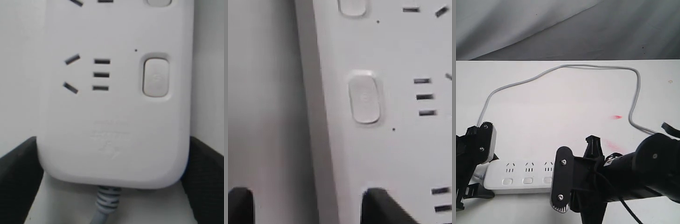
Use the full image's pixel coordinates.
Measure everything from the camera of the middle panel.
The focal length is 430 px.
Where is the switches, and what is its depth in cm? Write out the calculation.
Position in the image: (364, 98)
Edges: (362, 76), (367, 123)
Size in pixels = sqrt((367 - 362)^2 + (123 - 76)^2) = 47 px
Actual size ≈ 1.8 cm
Distance = focal length * actual size / size in pixels = 430 * 1.8 / 47 = 16.5 cm
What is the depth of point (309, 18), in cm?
16.8
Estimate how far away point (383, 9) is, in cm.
17.1
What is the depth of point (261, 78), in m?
0.182
